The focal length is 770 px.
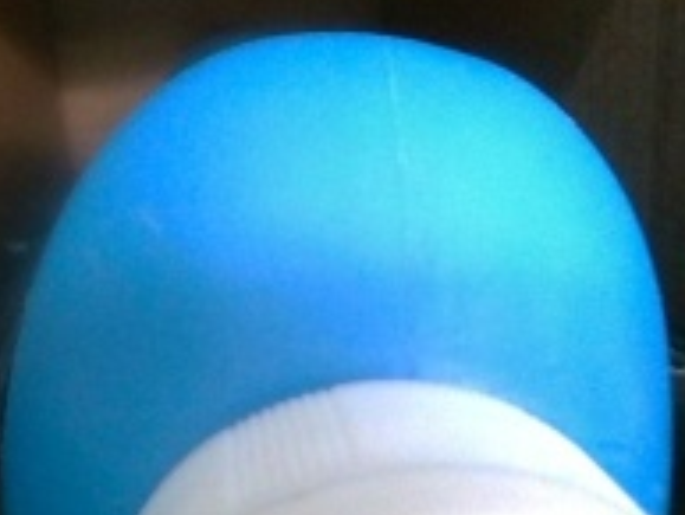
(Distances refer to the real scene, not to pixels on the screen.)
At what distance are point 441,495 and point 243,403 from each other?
20mm

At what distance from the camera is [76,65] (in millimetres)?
199

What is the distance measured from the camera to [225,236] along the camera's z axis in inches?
2.59

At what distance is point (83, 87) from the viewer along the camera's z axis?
0.201m

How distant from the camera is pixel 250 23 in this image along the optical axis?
0.205 metres

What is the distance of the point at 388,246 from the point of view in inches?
2.66

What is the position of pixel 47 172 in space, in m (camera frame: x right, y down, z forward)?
(-0.072, -0.021, 0.179)

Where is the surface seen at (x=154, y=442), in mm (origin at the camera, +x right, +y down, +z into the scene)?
(-17, 16, 66)

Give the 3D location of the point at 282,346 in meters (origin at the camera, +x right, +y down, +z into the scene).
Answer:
(-0.005, 0.008, 0.066)

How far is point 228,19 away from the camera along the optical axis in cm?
20.3

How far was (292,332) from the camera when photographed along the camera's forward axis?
0.216 feet

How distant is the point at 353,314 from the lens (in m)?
0.067

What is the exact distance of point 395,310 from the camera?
0.222 feet
